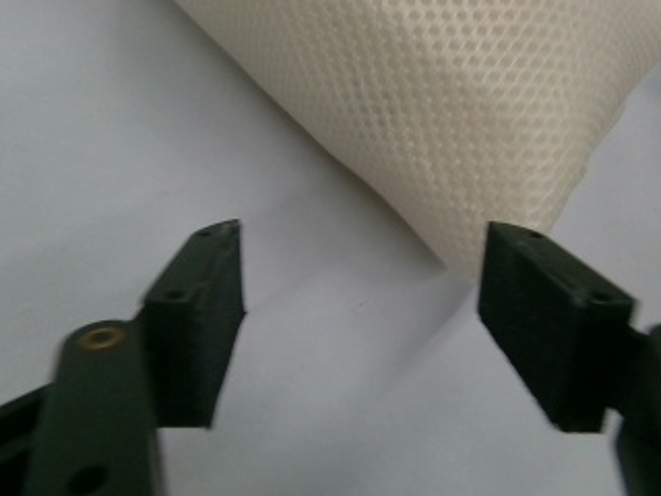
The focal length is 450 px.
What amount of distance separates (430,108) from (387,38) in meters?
0.026

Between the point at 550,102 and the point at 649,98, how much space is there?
0.199m

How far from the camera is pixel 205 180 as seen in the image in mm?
168

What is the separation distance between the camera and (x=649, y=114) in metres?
0.282

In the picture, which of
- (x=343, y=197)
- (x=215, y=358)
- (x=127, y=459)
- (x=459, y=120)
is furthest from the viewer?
(x=343, y=197)

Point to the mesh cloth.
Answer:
[459, 114]

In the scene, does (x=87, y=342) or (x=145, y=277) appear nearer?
(x=87, y=342)

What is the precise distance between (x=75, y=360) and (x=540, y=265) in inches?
3.15

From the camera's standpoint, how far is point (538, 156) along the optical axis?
0.147 metres

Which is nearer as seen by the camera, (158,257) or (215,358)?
(215,358)

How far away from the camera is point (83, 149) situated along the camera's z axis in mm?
157

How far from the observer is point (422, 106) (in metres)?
0.145

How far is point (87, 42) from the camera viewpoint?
6.82 inches

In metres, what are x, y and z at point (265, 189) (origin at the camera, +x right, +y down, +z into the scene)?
(-0.026, -0.023, 0.175)

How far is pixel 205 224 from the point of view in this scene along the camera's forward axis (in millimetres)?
162

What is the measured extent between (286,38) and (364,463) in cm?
14.6

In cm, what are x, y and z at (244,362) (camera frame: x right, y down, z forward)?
(-2.9, 3.9, 15.0)

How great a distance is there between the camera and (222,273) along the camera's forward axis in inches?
3.33
